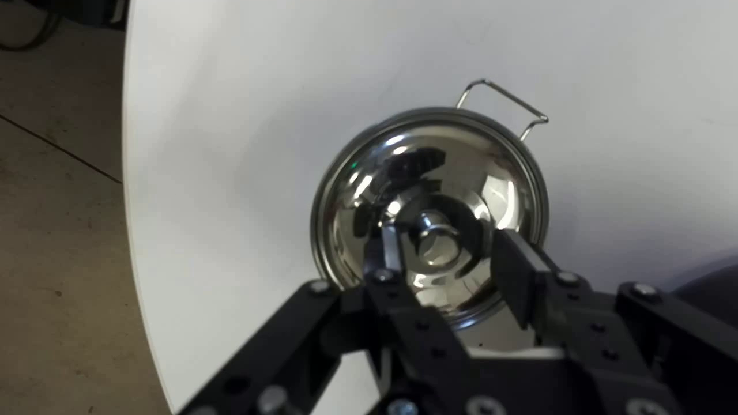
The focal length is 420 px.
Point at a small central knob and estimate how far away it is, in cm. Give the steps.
Pixel: (436, 245)
Opposite edges: (437, 212), (437, 266)
Span in the image = 266 - 212 = 54 px
Real span ~ 2.4 cm
Distance from the camera = focal length * real span / span in the image = 420 * 2.4 / 54 = 18.7 cm
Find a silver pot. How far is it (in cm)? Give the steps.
Pixel: (434, 174)
Opposite edges: (336, 157), (546, 229)
Span in the image = sqrt((546 - 336)**2 + (229 - 157)**2) = 222 px
Real span ~ 9.7 cm
Distance from the camera = focal length * real span / span in the image = 420 * 9.7 / 222 = 18.4 cm
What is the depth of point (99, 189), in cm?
103.0
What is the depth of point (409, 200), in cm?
17.9
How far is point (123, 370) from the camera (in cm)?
117.7
